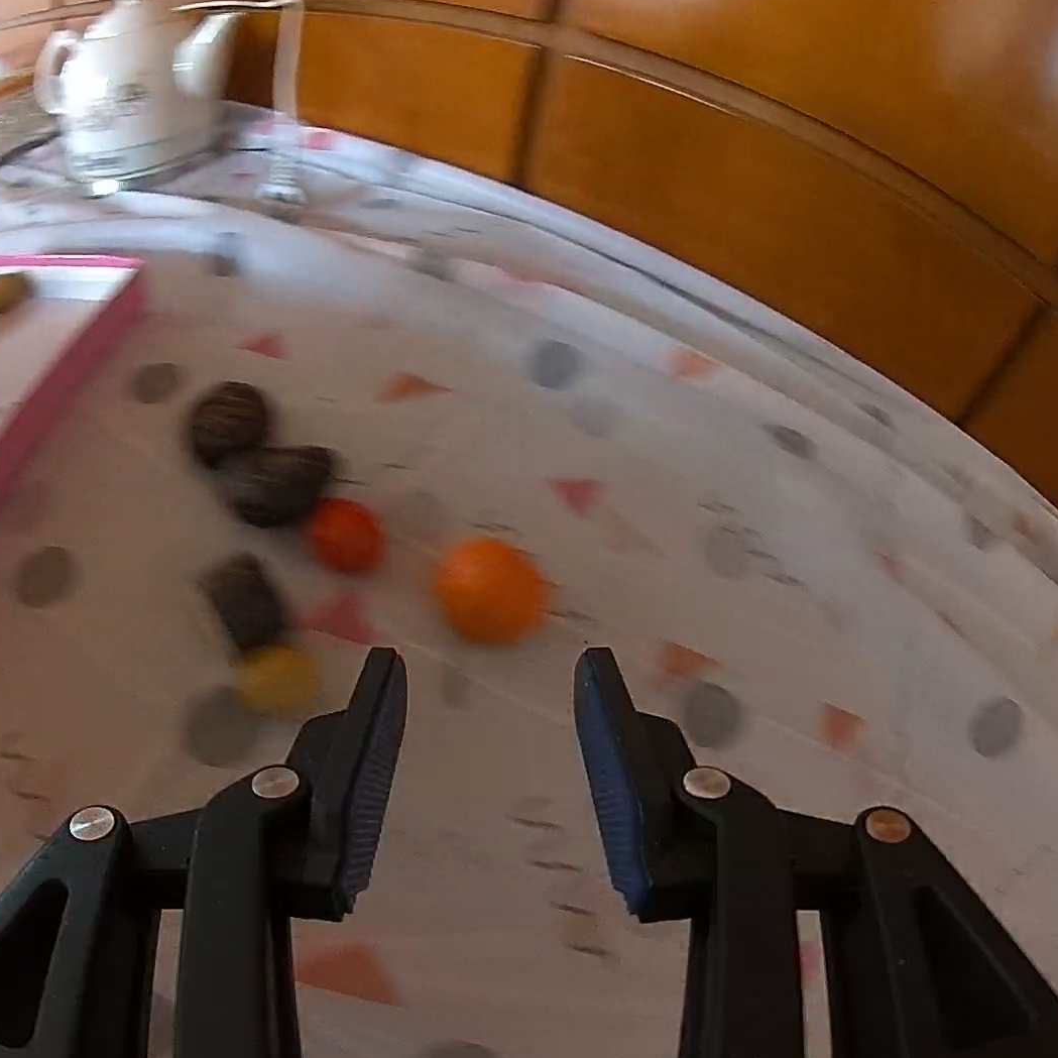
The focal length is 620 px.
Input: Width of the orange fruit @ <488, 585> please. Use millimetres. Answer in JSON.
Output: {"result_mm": 42}
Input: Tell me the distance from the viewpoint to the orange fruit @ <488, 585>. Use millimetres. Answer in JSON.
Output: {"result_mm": 221}
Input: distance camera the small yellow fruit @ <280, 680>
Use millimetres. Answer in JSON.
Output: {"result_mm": 194}
